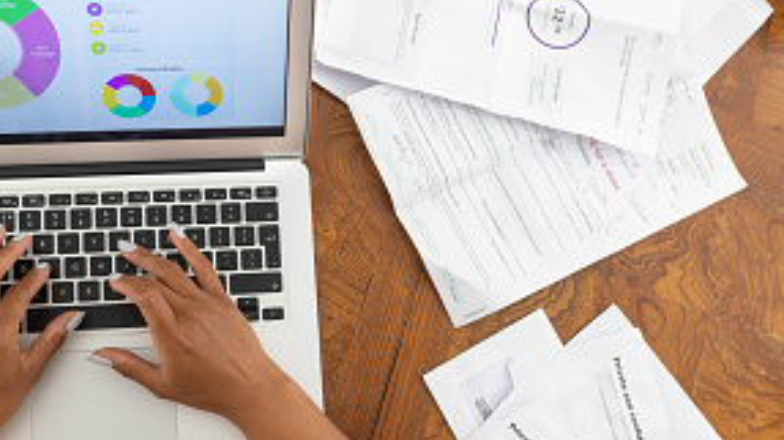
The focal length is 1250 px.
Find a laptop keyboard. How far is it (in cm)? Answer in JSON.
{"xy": [96, 247], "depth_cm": 86.7}
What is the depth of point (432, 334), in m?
0.90
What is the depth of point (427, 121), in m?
0.94
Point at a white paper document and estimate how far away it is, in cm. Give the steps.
Position in the image: (531, 189)
Endpoints: (389, 192), (744, 184)
Size in the image = √((744 − 389)² + (192 − 184)²) = 355 px
Physical size ≈ 26.6 cm
Distance = focal length × physical size ÷ size in the image = 1250 × 26.6 ÷ 355 = 93.7 cm
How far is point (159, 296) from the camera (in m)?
0.84
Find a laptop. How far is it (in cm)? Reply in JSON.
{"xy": [86, 127], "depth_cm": 85.7}
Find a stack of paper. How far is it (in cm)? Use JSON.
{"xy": [531, 34], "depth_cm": 95.6}
